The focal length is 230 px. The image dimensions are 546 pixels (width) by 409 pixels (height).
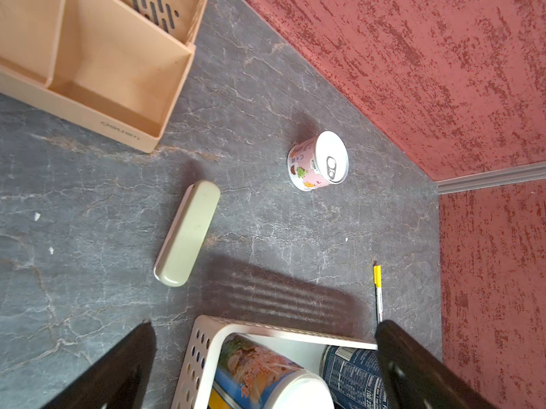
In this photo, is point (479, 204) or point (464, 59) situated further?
point (479, 204)

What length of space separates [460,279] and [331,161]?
65.7 centimetres

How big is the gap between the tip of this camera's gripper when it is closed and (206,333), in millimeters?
151

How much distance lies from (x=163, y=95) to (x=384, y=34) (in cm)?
38.7

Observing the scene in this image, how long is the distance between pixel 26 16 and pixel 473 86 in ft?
2.167

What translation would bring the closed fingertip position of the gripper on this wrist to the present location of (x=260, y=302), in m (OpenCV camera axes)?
(-0.015, 0.074, 0.215)

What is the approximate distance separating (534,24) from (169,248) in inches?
23.11

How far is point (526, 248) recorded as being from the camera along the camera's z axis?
2.054 ft

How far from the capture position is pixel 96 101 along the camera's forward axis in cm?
21.6

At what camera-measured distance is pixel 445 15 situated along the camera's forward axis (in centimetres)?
36.2

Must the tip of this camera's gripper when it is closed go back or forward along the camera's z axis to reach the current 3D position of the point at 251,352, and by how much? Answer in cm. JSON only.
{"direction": "forward", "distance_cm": 9.8}

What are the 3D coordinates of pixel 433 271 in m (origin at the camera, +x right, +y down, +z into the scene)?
(0.454, 0.179, 0.669)

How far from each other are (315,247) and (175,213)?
0.763ft

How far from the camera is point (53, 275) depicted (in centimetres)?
19.0

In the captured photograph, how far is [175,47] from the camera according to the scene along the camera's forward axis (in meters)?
0.184

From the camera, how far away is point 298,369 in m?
0.169

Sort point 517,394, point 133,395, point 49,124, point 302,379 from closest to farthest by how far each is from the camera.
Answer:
1. point 133,395
2. point 302,379
3. point 49,124
4. point 517,394

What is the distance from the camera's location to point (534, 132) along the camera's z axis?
54.4 cm

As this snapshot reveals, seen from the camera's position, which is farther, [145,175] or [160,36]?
[145,175]

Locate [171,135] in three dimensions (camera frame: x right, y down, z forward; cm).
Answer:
(-12.0, -7.5, 26.4)

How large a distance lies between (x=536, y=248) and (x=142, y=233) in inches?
35.38

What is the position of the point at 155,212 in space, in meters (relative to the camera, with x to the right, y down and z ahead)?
(-0.128, 0.008, 0.244)

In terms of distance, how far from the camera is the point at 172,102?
0.200 meters

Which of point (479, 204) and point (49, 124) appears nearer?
point (49, 124)

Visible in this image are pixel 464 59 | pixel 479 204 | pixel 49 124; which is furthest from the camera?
pixel 479 204

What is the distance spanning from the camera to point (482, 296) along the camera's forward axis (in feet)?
2.177

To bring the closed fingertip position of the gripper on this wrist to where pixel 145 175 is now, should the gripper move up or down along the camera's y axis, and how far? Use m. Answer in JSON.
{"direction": "up", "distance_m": 0.079}
